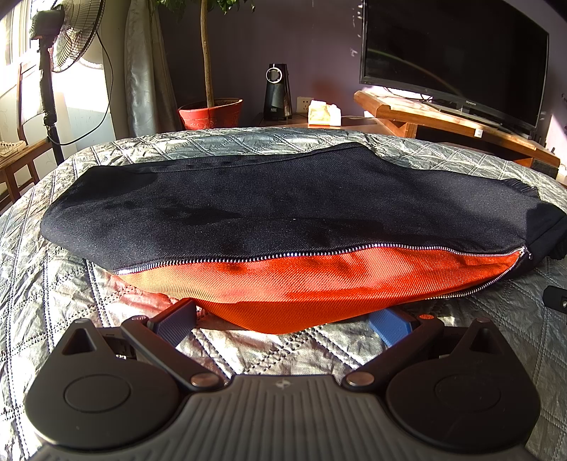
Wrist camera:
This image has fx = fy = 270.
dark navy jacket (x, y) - <269, 206>
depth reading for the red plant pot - 83 cm.
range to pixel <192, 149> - 38 cm.
